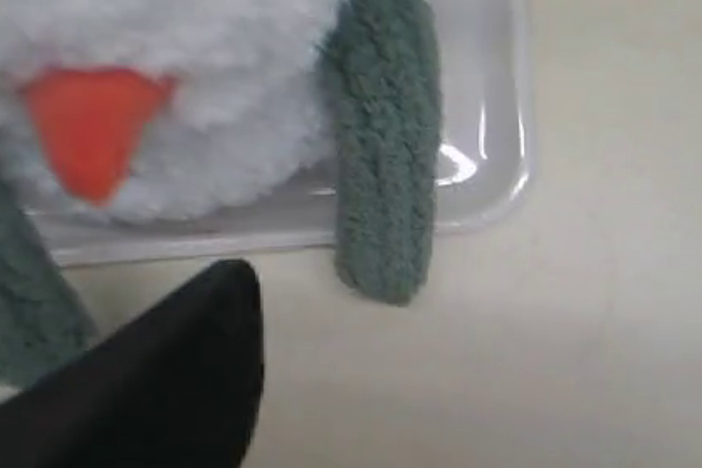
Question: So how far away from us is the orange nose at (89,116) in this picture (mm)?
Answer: 164

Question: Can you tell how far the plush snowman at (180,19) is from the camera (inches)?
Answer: 7

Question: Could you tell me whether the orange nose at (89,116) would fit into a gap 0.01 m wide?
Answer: No.

